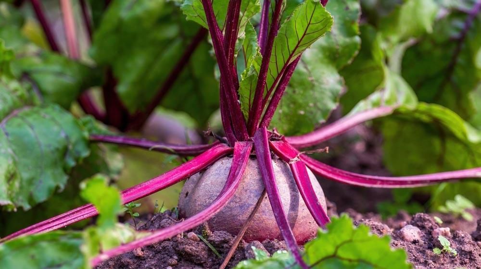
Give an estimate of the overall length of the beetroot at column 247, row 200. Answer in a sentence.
The span of the beetroot at column 247, row 200 along its longest direction is 8.5 cm.
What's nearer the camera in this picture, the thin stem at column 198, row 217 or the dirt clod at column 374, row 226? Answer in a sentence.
From the camera's viewpoint, the closer of the thin stem at column 198, row 217 and the dirt clod at column 374, row 226 is the thin stem.
